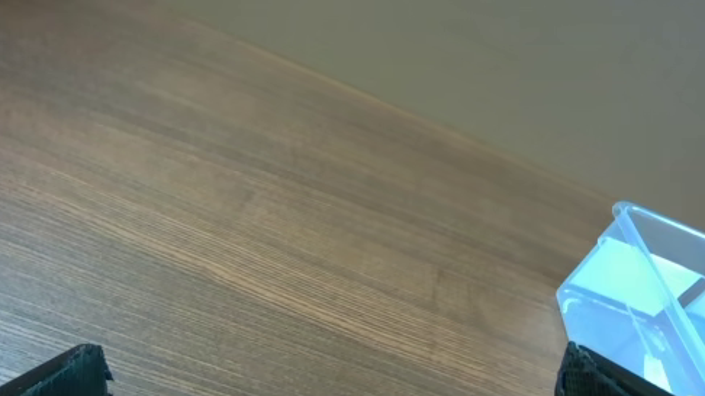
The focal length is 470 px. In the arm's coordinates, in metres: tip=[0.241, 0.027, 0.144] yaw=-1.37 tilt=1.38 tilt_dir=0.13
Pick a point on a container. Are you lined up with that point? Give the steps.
Container: at (673, 302)
Spot straight below the gripper: below the picture
Gap right in the picture ≈ 0.234 m
Gap up in the picture ≈ 0.128 m
Picture right, in the arm's axes = (cos(yaw), sin(yaw)) = (cos(-1.37), sin(-1.37)) = (0.199, -0.980)
Picture up, in the arm's axes = (-sin(yaw), cos(yaw)) = (0.980, 0.199)
Move = gap right · picture right + gap up · picture up = 0.234 · (0.199, -0.980) + 0.128 · (0.980, 0.199) = (0.172, -0.204) m
New position = tip + move = (0.241, 0.027) + (0.172, -0.204) = (0.413, -0.177) m
Length of the move = √(0.172² + (-0.204)²) = 0.267 m
Lined up (within 0.02 m)? 0.267 ≥ 0.02, so no
